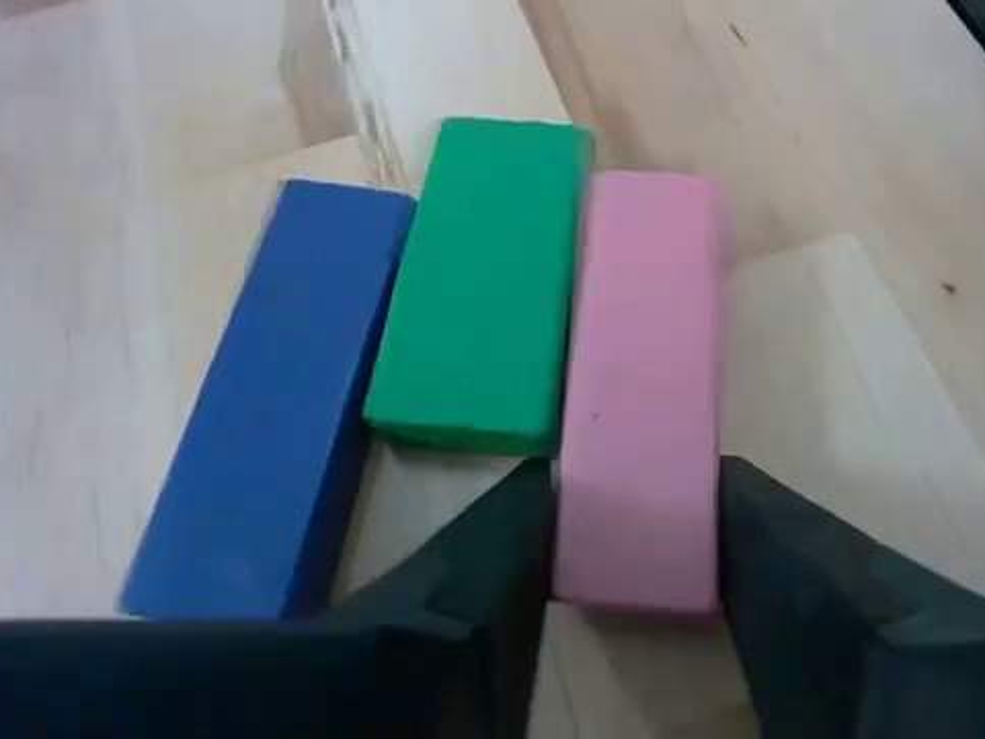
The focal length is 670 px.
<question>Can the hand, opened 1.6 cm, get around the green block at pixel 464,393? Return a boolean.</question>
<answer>false</answer>
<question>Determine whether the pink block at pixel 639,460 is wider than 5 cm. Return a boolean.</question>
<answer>false</answer>
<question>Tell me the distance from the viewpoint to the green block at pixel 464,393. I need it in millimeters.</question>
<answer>Measured from the camera, the green block at pixel 464,393 is 99 mm away.</answer>
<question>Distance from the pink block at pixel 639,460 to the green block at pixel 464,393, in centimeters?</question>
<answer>The actual distance between the green block at pixel 464,393 and the pink block at pixel 639,460 is close to 2.8 cm.</answer>
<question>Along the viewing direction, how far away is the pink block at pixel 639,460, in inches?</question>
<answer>Looking through the camera, the pink block at pixel 639,460 is about 3.7 in away.</answer>
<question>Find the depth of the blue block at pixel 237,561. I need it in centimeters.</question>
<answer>The z-distance from the camera to the blue block at pixel 237,561 is 9.2 cm.</answer>
